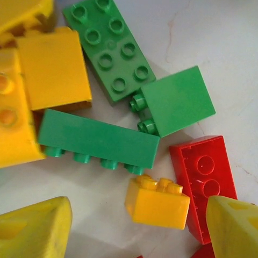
Where along the depth axis is the red brick at (203, 169), counting from the camera?
[1] 639 millimetres [2] 137 millimetres [3] 228 millimetres [4] 382 millimetres
-> 2
Please identify which of pixel (231, 165) and the small yellow lego at (157, 202) is nearest the camera.
[1] pixel (231, 165) [2] the small yellow lego at (157, 202)
-> 2
Which lies at the greater depth: pixel (251, 218) or pixel (115, 250)?
[1] pixel (115, 250) [2] pixel (251, 218)
-> 1
Order pixel (208, 207) and pixel (249, 107) by distance to the camera: which is closest?
[1] pixel (249, 107) [2] pixel (208, 207)
-> 2
In the actual world, the small yellow lego at (157, 202) is how far from the red brick at (203, 169)?
[1] 41 millimetres [2] 72 millimetres
-> 1
